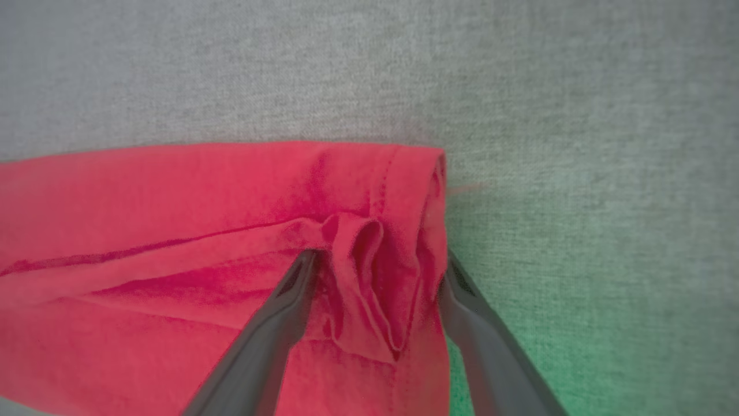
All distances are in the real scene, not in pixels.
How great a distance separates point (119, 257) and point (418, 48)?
0.505 ft

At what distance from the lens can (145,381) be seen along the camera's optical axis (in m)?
0.123

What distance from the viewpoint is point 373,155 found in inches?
3.66

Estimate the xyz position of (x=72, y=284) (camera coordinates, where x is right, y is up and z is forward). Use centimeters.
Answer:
(-14.2, -3.7, 13.0)

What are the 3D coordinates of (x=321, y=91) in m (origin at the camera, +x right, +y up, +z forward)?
(-0.018, 0.044, 0.107)

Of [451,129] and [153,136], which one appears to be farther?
[153,136]

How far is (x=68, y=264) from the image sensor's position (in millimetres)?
137

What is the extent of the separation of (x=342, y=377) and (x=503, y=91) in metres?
0.111

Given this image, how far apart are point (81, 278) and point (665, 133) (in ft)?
0.767

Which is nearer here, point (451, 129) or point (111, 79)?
point (451, 129)

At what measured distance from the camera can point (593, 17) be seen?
8.5 centimetres

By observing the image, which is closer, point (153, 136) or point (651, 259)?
point (651, 259)

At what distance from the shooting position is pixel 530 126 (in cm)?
8.9

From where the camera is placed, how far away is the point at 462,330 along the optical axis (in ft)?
0.247

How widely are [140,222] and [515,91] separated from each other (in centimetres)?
15.4

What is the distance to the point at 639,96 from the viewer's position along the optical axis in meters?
0.082

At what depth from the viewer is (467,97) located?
3.68 inches

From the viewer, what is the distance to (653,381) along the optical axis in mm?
80

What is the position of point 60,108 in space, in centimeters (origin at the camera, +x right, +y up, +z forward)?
(-17.3, 5.5, 15.1)

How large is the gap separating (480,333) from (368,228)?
4.3 cm

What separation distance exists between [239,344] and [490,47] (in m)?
0.112
